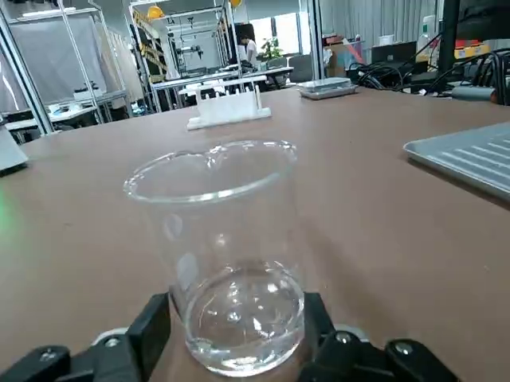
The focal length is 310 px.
### what's the side-to-side gap from the fingers to the tray at x=472, y=155
Round it.
From here, 0.25 m to the right.

### Question for the scene: gripper goes 0.3 m ahead in its facing direction — is the tray at x=472, y=155 still beyond it?
no

### From the gripper's perspective, how far above or below its aim is the tray at x=472, y=155? Round it.
Jog 0.07 m up.

